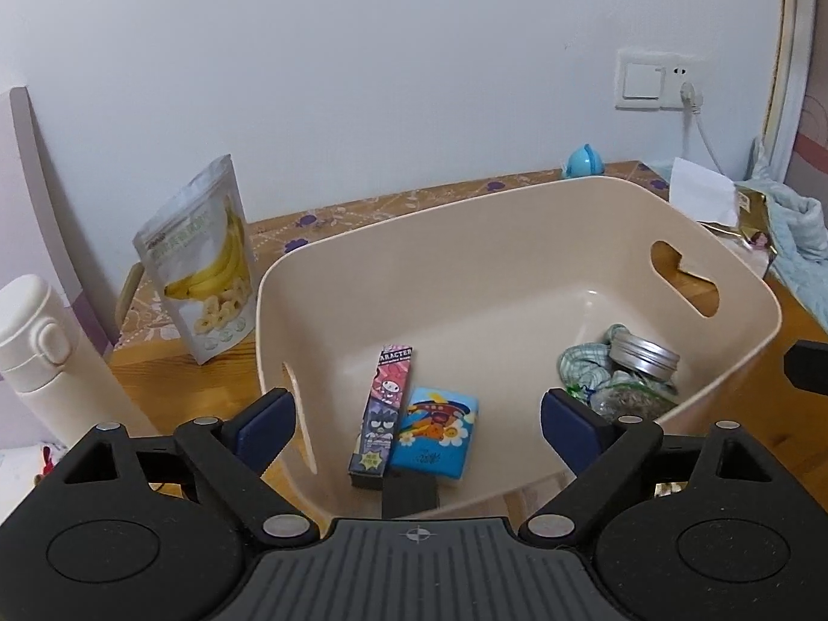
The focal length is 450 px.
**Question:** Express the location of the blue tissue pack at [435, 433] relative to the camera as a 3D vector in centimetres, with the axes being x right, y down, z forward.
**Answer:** (1.1, 9.5, 28.3)

